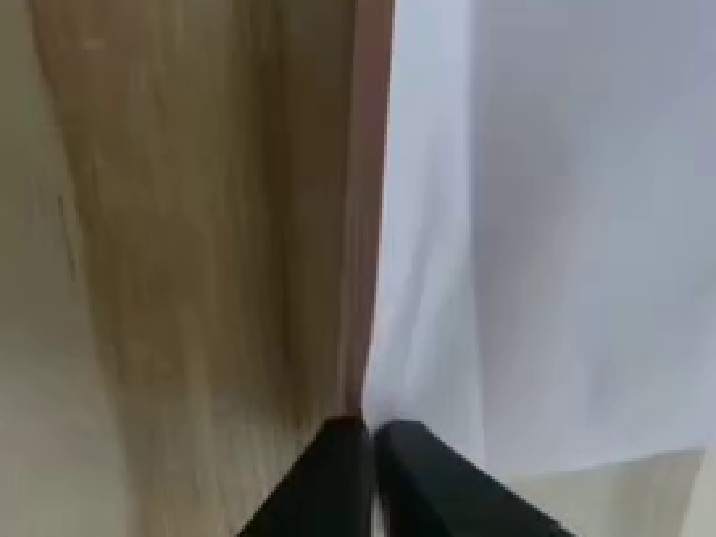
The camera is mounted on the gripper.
### Tell me the distance between the camera and the spot at pixel (388,385). Answer in centimetres.
11.5 cm

### Is the spot at pixel (261,454) nearer to the camera than the spot at pixel (643,419), or the other way round?
the spot at pixel (261,454)

### Give me the range from the camera to the spot at pixel (72,217). Answer in centimetres.
8.9 cm

